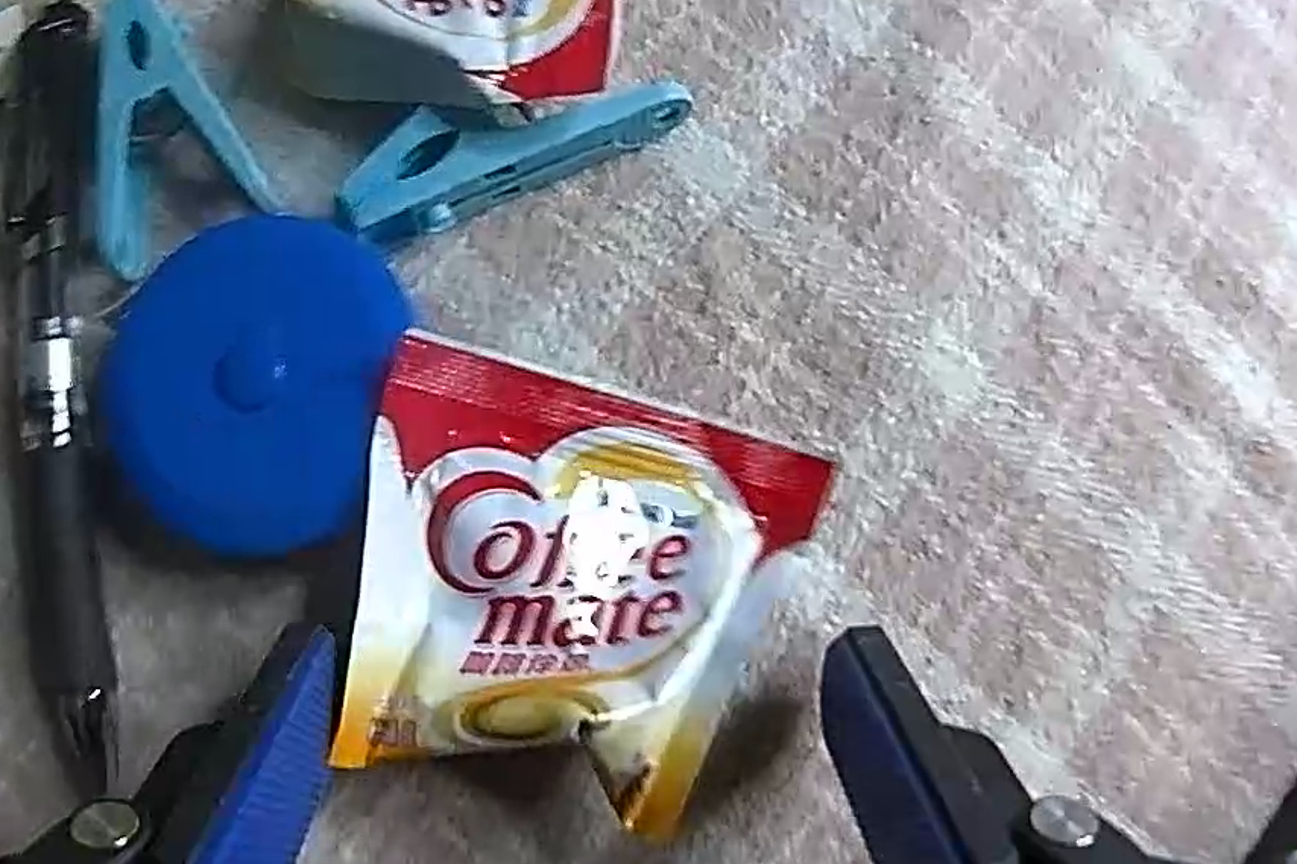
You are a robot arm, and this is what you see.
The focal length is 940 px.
> In a mirror-image copy of this picture, where would the black pen at (47, 327) be relative to the red Coffee mate sachet at (562, 582): right or left?
[A] left [B] right
B
> To line the red Coffee mate sachet at (562, 582) up vertically with the blue round tape measure at (254, 409) in the picture, must the red Coffee mate sachet at (562, 582) slide to the right?
[A] no [B] yes
A
> In image terms, which way, left or right, should the gripper shift to go from the black pen at (47, 327) over to the blue round tape measure at (254, 409)?
[A] left [B] right
B
